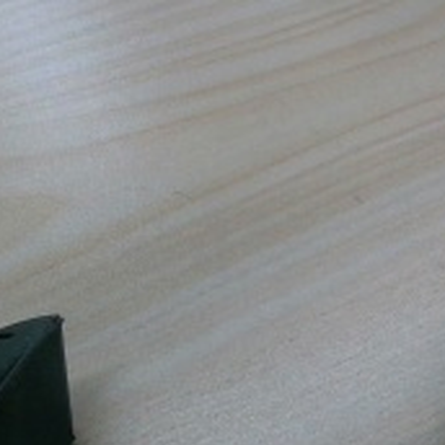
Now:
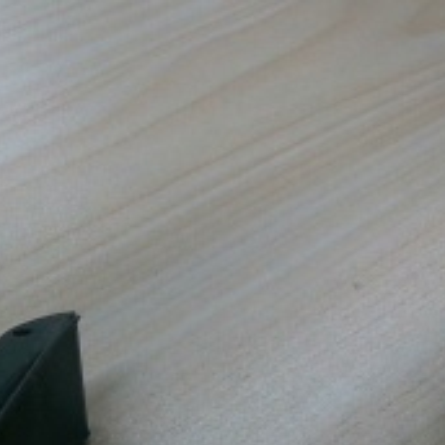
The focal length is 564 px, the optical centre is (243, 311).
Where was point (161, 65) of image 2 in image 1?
out of view
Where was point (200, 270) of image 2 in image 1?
out of view
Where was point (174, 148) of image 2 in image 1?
out of view
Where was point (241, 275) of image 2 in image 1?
out of view
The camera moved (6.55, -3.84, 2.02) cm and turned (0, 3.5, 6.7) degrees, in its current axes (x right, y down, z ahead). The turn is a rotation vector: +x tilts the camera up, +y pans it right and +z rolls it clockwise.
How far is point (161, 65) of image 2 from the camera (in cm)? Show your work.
In image 1: out of view, so can't triangulate
Depth ~ 15.4 cm
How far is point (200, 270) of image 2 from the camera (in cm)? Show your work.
In image 1: out of view, so can't triangulate
Depth ~ 12.3 cm
